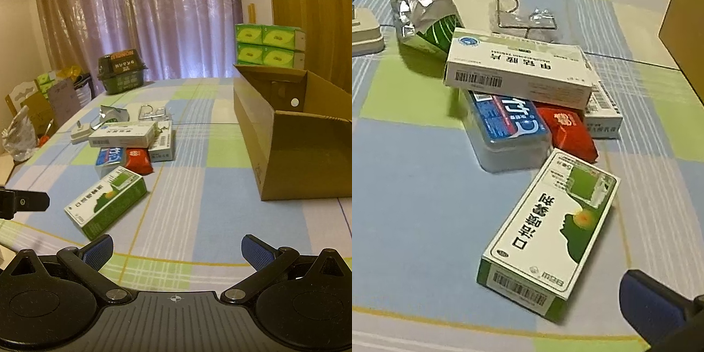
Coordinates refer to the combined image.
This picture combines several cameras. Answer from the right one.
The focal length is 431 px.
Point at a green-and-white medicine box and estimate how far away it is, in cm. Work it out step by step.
Pixel: (549, 235)
Opposite edges: (510, 213), (590, 252)
Size in pixels = √((590 - 510)² + (252 - 213)²) = 89 px
Real size ≈ 5.5 cm
Depth = focal length × real size / size in pixels = 431 × 5.5 / 89 = 26.6 cm
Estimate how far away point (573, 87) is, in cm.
34.2
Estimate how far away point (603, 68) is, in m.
0.473
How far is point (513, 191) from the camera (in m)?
0.324
